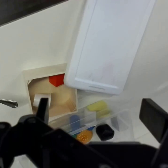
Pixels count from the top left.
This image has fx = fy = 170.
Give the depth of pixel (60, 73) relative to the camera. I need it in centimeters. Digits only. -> 42.6
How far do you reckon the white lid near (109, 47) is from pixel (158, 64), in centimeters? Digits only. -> 24.1
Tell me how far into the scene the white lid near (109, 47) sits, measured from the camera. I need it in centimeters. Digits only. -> 47.5
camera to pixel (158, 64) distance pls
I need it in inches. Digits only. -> 24.7
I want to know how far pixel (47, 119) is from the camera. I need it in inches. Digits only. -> 5.5
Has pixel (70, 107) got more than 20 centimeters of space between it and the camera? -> yes
